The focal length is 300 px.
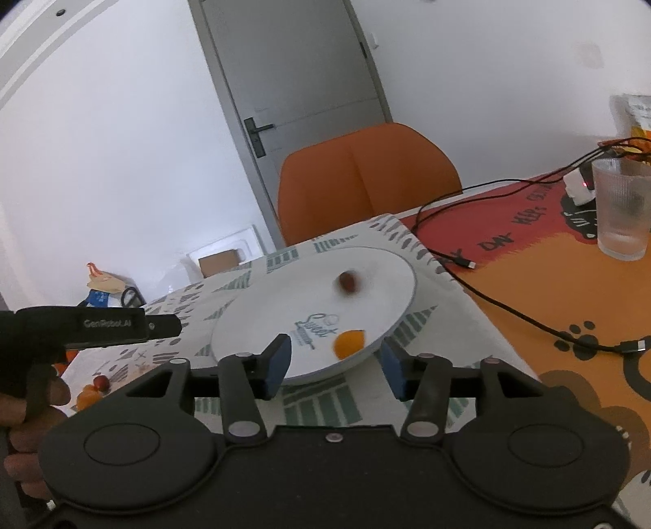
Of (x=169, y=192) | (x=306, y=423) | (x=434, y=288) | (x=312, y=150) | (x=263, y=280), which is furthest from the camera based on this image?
(x=169, y=192)

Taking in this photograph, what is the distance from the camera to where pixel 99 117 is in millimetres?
1283

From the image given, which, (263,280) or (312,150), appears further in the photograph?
(312,150)

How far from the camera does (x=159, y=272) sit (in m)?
1.73

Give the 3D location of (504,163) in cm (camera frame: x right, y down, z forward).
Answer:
(55.1, -34.3, 83.2)

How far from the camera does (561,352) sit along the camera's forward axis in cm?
17.9

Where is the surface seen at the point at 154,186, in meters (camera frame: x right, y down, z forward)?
(-1.067, -0.491, 1.532)

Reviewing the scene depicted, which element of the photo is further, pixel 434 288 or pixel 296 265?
pixel 296 265

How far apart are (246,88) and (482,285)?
164.0 cm

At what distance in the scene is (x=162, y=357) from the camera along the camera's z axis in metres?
0.34

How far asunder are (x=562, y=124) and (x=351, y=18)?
1433 millimetres

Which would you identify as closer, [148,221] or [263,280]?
[263,280]

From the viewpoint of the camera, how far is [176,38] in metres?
1.20

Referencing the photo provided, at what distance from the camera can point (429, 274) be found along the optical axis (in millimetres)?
306

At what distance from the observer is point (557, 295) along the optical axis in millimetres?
231

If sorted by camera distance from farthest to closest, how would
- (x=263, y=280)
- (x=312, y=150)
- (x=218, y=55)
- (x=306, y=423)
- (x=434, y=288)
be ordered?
(x=218, y=55), (x=312, y=150), (x=263, y=280), (x=434, y=288), (x=306, y=423)

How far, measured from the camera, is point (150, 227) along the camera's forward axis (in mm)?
1616

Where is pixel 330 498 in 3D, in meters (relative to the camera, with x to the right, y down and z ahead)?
(-0.001, 0.037, 0.039)

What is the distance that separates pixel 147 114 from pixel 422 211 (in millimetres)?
1709

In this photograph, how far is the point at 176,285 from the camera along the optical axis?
1.59m

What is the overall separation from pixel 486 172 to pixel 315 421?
1.05 meters

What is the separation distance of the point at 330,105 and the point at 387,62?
1.335 feet

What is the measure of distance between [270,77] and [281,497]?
178.4 cm
